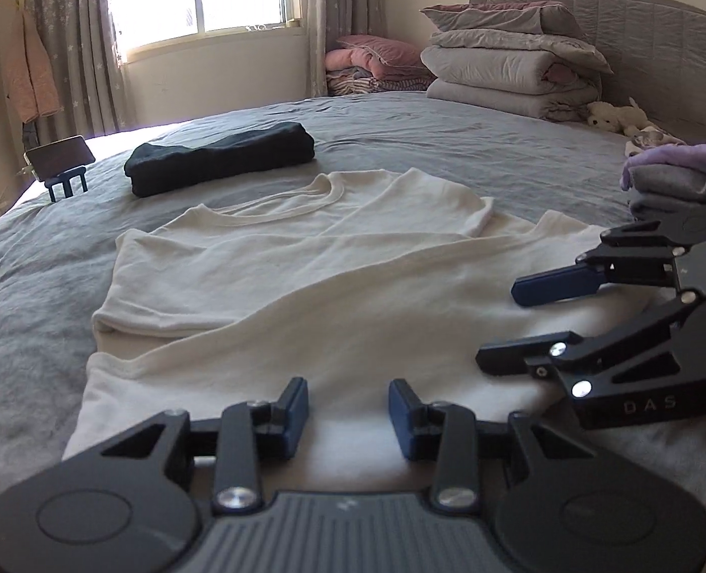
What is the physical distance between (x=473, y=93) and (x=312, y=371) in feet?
4.525

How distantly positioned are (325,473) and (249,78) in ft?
8.564

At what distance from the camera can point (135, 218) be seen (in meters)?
0.376

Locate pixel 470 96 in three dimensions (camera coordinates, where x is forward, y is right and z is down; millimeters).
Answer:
(1233, 439, -714)

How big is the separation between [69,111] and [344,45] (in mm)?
1787

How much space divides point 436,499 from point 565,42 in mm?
1411

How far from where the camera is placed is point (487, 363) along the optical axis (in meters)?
0.165

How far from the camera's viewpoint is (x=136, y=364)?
16.4 centimetres

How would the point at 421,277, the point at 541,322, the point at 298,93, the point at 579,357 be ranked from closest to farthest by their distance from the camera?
the point at 579,357, the point at 541,322, the point at 421,277, the point at 298,93

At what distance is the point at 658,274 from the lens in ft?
0.461

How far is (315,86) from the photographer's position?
2294mm

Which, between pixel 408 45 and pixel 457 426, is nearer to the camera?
pixel 457 426

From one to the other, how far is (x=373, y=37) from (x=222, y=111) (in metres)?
1.097

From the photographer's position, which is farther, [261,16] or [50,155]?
[261,16]

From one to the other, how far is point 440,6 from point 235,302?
165.4 cm

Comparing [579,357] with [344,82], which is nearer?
[579,357]

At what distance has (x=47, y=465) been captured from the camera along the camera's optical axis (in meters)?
0.118

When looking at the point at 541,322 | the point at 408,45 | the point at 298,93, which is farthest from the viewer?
the point at 298,93

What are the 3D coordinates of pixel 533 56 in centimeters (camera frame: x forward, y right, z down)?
(97.5, 60.1, -77.0)

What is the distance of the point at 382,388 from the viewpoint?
15.8 cm

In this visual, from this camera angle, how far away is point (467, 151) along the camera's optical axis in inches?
22.62

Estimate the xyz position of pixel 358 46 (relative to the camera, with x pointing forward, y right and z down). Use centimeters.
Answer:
(198.9, 4.1, -148.7)

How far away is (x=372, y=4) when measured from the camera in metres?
2.213
